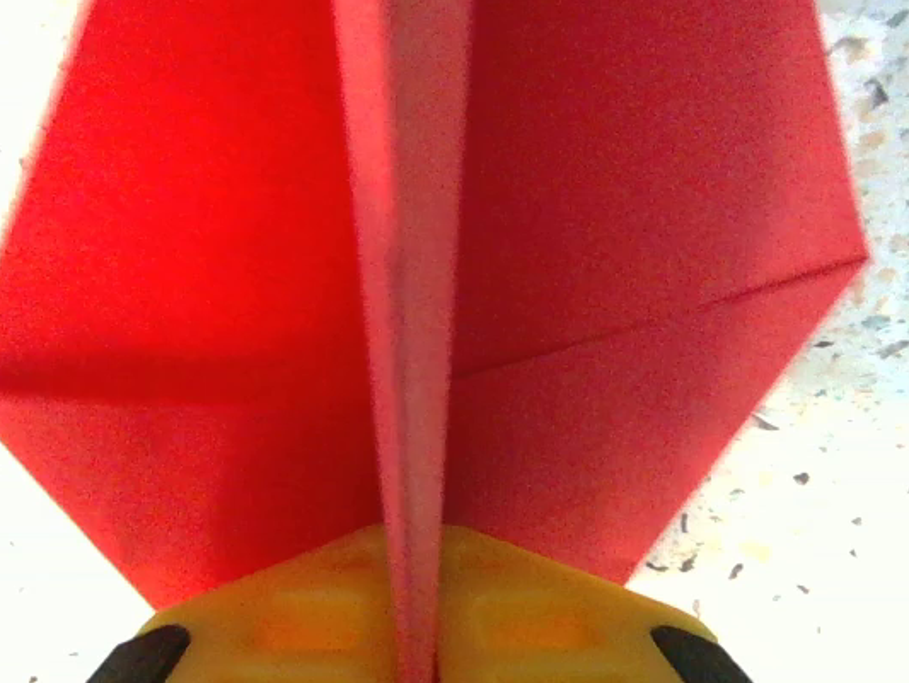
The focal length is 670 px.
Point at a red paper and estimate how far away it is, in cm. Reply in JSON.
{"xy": [319, 86], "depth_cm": 7.4}
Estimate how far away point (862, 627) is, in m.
0.091
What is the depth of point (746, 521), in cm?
8.8
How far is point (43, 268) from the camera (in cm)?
8.4
